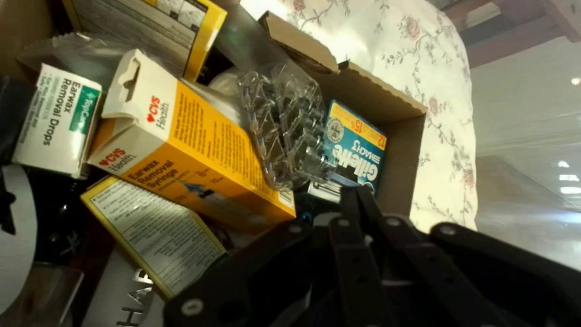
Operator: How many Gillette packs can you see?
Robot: I can see one Gillette pack.
Operator: If you measured from the camera, would the teal Gillette pack seen at (356, 145) or the orange-and-white earwax syringe box seen at (199, 159) be closer?
Robot: the orange-and-white earwax syringe box
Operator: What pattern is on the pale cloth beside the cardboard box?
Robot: It has a floral pattern with thin branching stems.
Operator: Using depth, how far is the orange-and-white earwax syringe box seen at (199, 159) from the spot at (322, 16) in meters?
Robot: 0.262 meters
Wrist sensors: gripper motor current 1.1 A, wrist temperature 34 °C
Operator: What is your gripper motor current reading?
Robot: My gripper motor current reads 1.1 A.
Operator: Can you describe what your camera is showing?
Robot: My black gripper is over a cluttered cardboard box holding an earwax removal syringe box, earwax drops, a Gillette pack, clear plastic packaging and other cartons, with a floral cloth alongside.
